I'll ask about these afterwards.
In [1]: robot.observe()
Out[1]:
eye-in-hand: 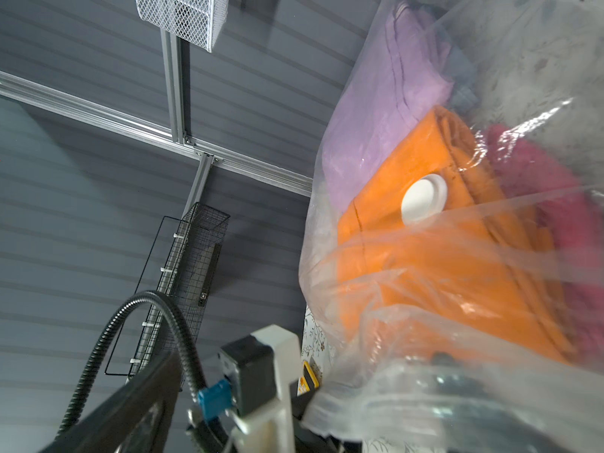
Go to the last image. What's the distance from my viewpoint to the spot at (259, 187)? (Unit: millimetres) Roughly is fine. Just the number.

853

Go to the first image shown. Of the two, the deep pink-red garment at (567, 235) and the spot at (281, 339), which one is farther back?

deep pink-red garment at (567, 235)

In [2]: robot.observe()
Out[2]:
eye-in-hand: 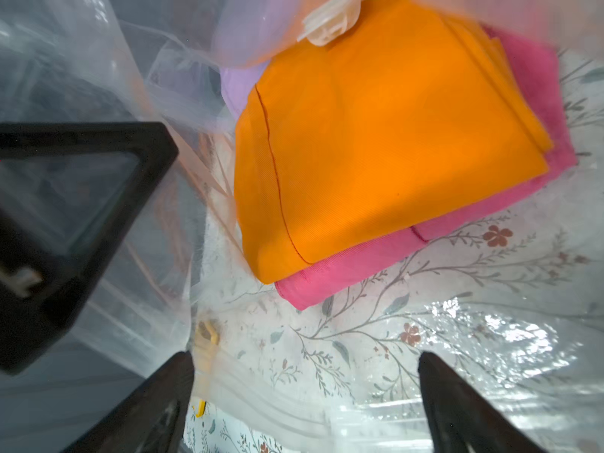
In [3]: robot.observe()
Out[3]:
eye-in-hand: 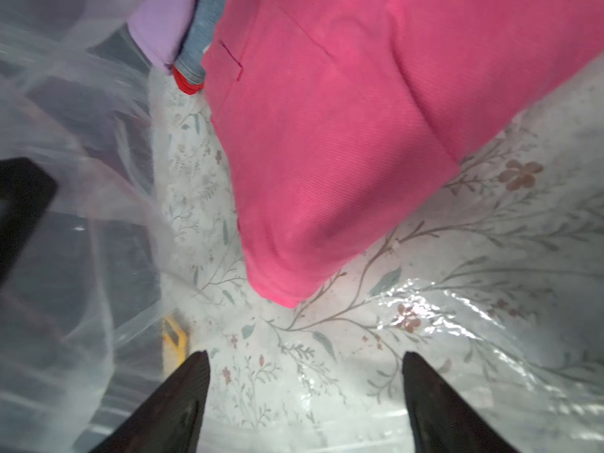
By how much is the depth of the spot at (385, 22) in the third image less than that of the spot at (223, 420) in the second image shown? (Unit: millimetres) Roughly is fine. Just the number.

279

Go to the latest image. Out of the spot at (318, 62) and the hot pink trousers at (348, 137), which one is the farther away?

spot at (318, 62)

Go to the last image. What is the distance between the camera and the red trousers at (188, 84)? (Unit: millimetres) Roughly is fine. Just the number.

320

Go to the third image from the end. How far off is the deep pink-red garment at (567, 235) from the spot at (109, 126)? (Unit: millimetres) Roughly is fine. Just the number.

990

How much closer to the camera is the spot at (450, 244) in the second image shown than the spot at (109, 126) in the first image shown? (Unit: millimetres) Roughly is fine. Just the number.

570

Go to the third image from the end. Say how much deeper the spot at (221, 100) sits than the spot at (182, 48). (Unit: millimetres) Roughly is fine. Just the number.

109

